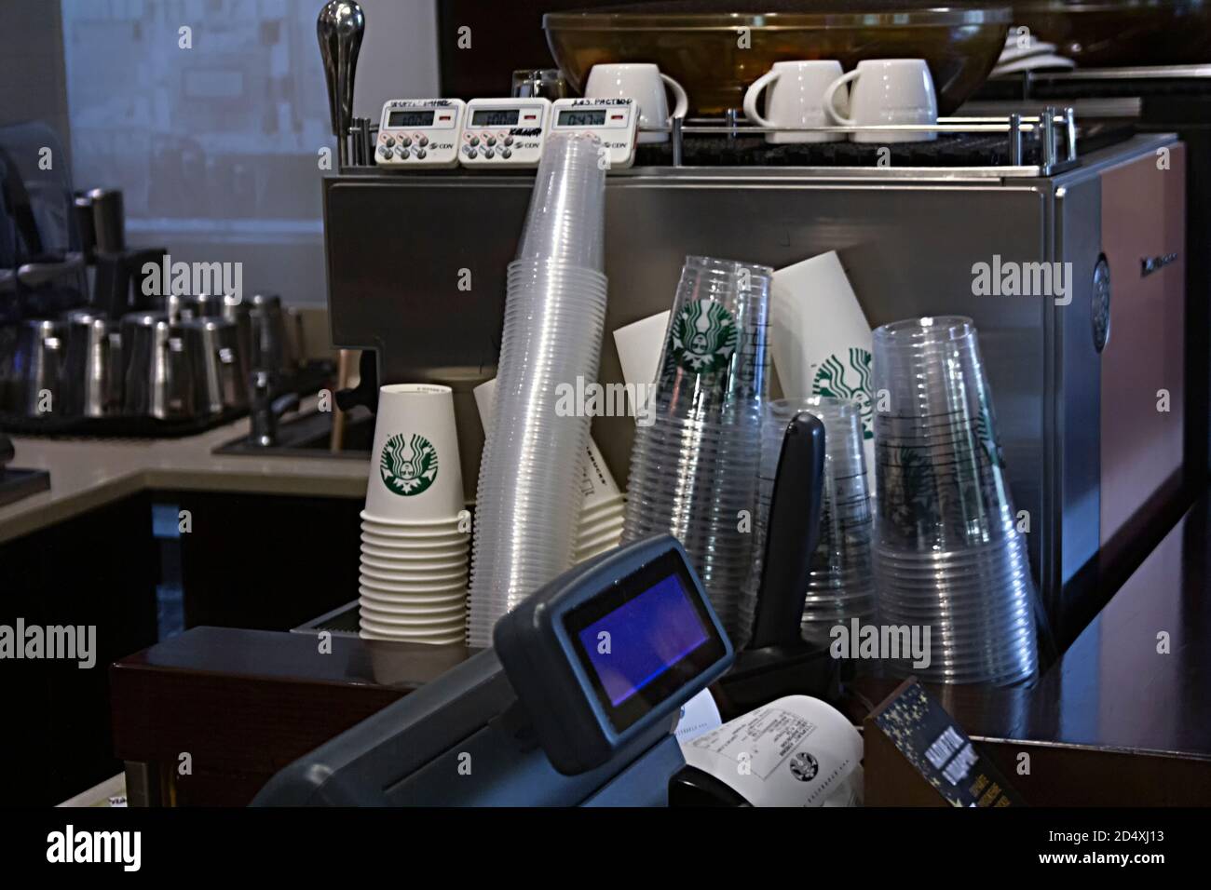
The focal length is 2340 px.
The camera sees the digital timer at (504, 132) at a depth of 188.7 cm.
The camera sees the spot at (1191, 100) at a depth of 230.1 cm.
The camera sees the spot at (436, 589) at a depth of 183.2 cm.
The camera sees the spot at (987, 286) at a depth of 173.0 cm.
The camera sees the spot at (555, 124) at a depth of 186.9 cm.
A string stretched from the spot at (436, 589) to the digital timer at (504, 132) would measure 37.3 cm.
